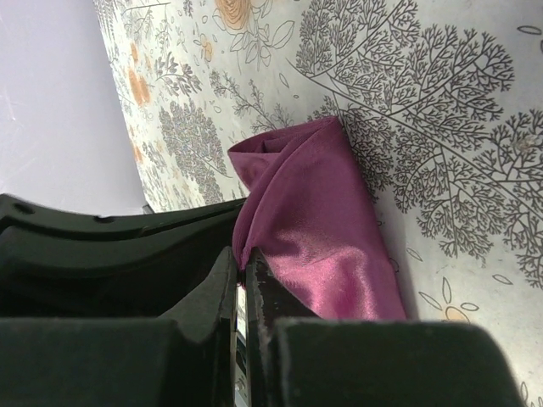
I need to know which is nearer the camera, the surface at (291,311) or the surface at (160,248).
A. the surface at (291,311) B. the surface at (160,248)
A
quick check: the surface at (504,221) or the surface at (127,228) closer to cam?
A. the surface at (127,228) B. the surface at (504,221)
B
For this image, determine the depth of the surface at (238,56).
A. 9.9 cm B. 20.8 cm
B
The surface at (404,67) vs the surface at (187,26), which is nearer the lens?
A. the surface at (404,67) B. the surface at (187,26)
A
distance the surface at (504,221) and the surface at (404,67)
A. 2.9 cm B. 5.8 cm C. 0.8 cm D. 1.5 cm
B
